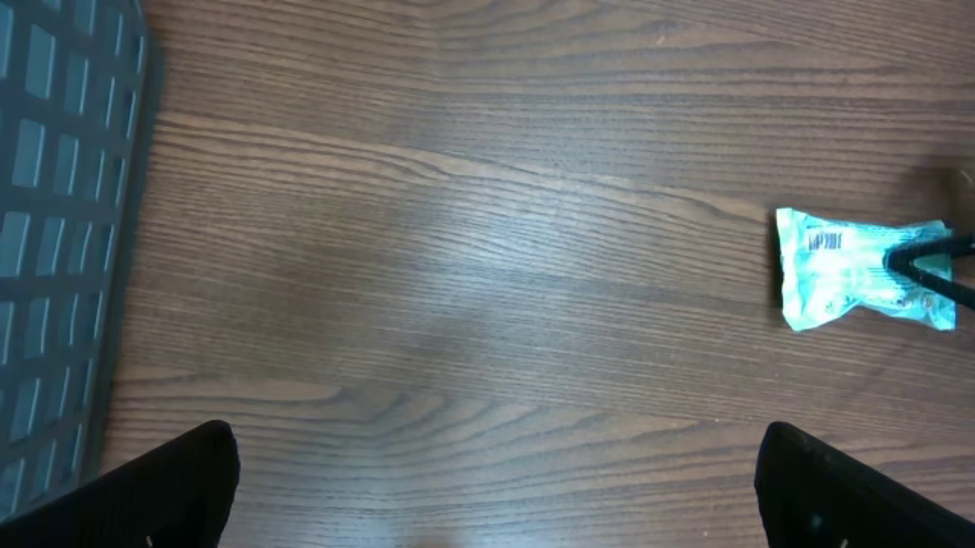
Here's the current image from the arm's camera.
To be level with the blue-green printed packet at <838, 279>, the gripper must still advance 25 cm.
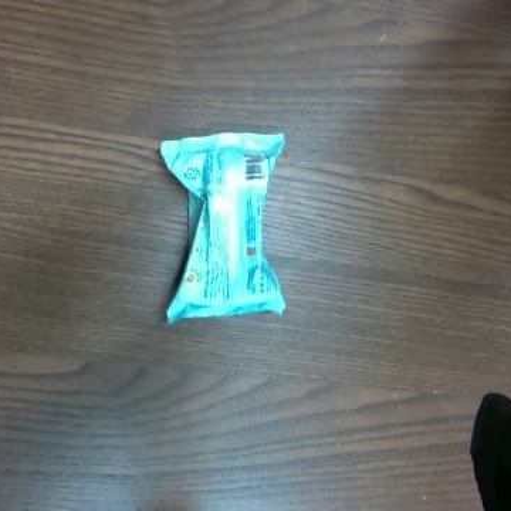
To be level with the teal packet at <223, 163>, the gripper must still advance 23 cm.
